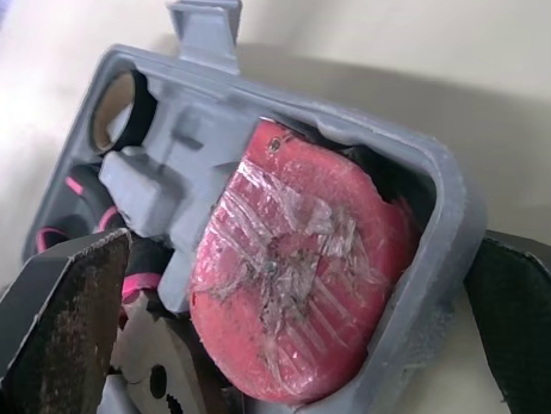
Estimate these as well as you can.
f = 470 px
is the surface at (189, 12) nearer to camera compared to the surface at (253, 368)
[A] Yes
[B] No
[B]
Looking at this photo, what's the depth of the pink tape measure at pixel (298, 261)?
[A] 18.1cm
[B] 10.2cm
[B]
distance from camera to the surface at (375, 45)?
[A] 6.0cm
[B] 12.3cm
[B]
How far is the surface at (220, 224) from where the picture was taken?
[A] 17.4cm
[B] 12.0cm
[B]
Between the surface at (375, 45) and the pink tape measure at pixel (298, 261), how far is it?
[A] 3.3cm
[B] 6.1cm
[B]
